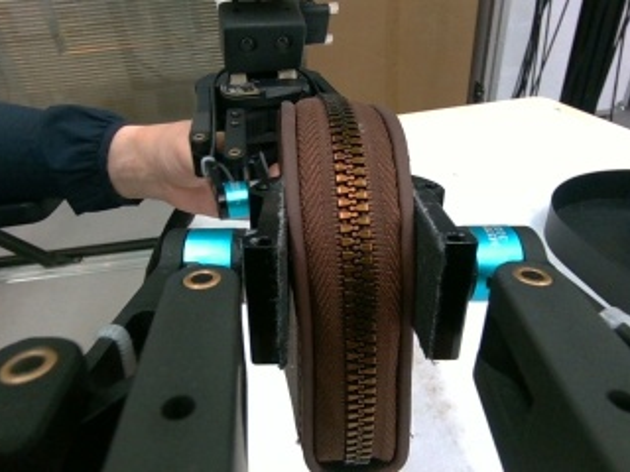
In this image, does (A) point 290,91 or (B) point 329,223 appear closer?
(B) point 329,223

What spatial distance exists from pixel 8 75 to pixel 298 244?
1655 millimetres

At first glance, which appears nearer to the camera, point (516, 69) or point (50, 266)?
point (50, 266)

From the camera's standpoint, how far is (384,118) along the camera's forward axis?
3.97 inches

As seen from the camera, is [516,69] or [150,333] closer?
[150,333]

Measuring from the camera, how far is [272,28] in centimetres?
20.6

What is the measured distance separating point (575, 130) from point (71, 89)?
1451 millimetres

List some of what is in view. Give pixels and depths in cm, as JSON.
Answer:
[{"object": "pouch", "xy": [345, 286], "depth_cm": 9.4}]

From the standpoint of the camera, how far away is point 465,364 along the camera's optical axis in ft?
0.81

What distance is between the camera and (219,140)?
0.684 ft

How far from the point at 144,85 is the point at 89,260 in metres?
0.78

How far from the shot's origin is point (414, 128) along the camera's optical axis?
58.6 cm

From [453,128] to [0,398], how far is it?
23.37 inches

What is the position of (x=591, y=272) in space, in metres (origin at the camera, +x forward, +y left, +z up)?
(0.290, -0.187, -0.025)

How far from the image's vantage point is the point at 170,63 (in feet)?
4.58

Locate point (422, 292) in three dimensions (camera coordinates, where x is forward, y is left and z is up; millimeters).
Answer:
(95, -24, -12)

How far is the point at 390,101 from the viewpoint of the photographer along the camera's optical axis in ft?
6.22

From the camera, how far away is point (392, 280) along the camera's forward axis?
9.6 cm
